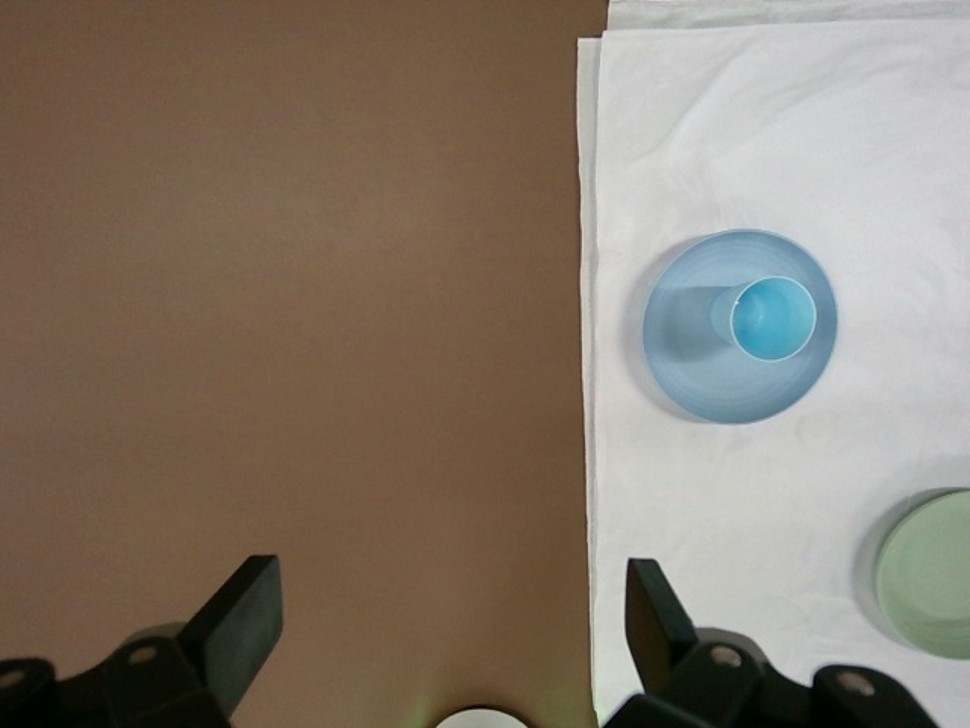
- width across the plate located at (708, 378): 19 centimeters
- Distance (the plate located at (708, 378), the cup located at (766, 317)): 8 centimeters
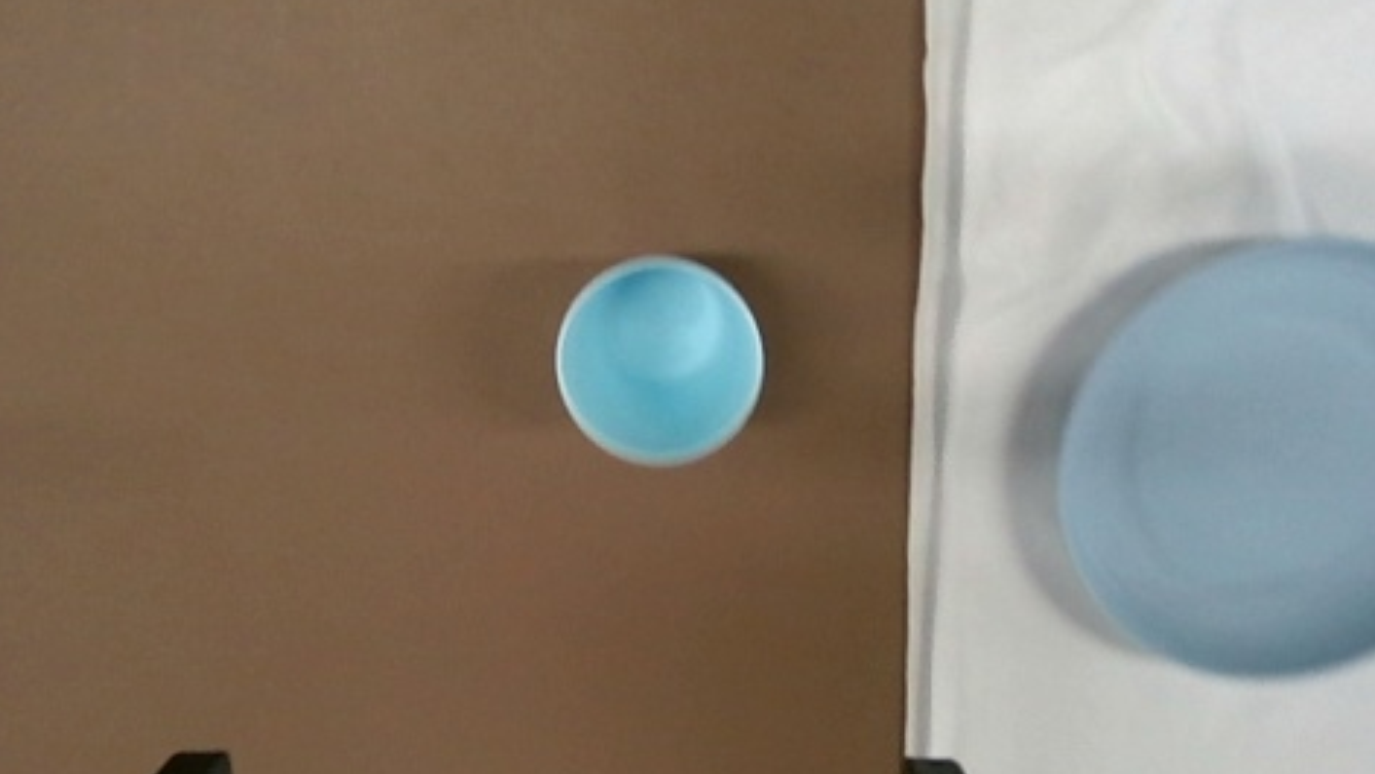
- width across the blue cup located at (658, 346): 8 centimeters
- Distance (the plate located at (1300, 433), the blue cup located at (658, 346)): 28 centimeters
